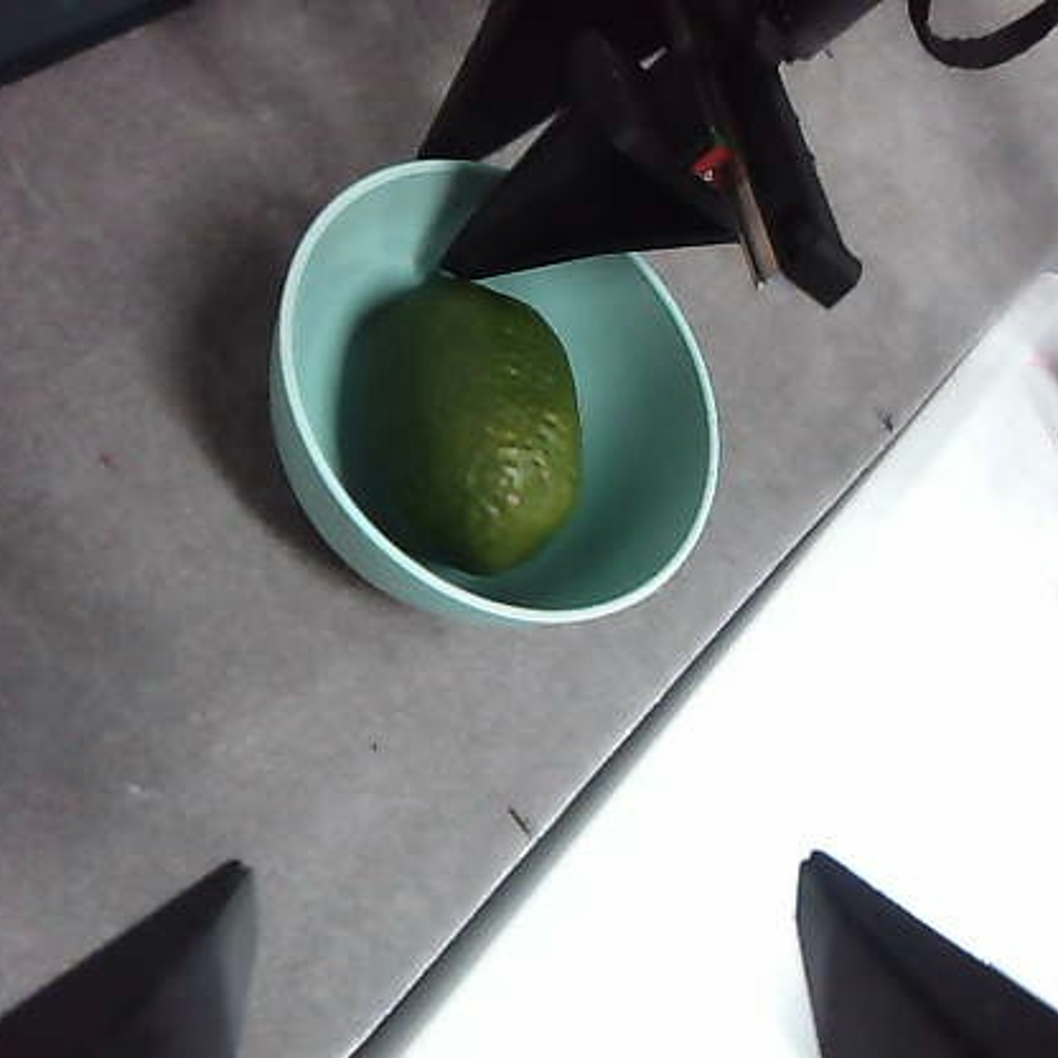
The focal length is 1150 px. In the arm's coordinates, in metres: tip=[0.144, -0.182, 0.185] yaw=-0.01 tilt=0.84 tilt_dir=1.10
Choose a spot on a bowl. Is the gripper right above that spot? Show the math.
Bowl: at (677, 548)
Spot straight below the gripper: (212, 983)
Error right in the picture ≈ 0.089 m
Error up in the picture ≈ 0.100 m
Picture right, in the arm's axes = (cos(yaw), sin(yaw)) = (cos(-0.01), sin(-0.01)) = (1.000, -0.010)
Picture up, in the arm's axes = (-sin(yaw), cos(yaw)) = (0.010, 1.000)
Move = error right × picture right + error up × picture up = 0.089 × (1.000, -0.010) + 0.100 × (0.010, 1.000) = (0.090, 0.099) m
Target = tip + move = (0.144, -0.182) + (0.090, 0.099) = (0.234, -0.083) m
Distance to move = √(0.090² + 0.099²) = 0.134 m
Lined up (within 0.02 m)? 0.134 ≥ 0.02, so no
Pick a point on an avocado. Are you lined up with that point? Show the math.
Avocado: at (469, 420)
Spot straight below the gripper: (212, 983)
Error right in the picture ≈ 0.037 m
Error up in the picture ≈ 0.126 m
Picture right, in the arm's axes = (cos(yaw), sin(yaw)) = (cos(-0.01), sin(-0.01)) = (1.000, -0.010)
Picture up, in the arm's axes = (-sin(yaw), cos(yaw)) = (0.010, 1.000)
Move = error right × picture right + error up × picture up = 0.037 × (1.000, -0.010) + 0.126 × (0.010, 1.000) = (0.038, 0.126) m
Target = tip + move = (0.144, -0.182) + (0.038, 0.126) = (0.182, -0.056) m
Distance to move = √(0.038² + 0.126²) = 0.132 m
Lined up (within 0.02 m)? 0.132 ≥ 0.02, so no
